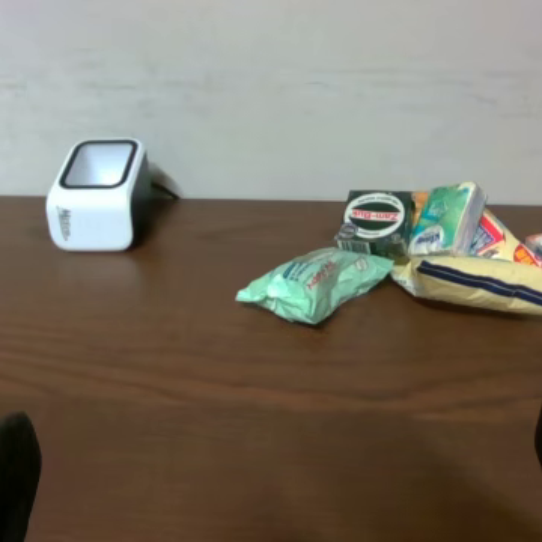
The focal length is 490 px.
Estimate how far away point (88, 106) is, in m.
0.58
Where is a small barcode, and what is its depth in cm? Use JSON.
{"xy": [359, 247], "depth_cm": 44.0}
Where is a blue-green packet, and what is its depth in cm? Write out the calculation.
Position in the image: (331, 276)
Endpoints: (300, 256), (332, 312)
Size in pixels = √((332 - 300)² + (312 - 256)²) = 64 px
True size ≈ 5.6 cm
Depth = focal length · true size / size in pixels = 490 · 5.6 / 64 = 42.9 cm
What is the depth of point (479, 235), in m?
0.41
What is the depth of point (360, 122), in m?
0.56
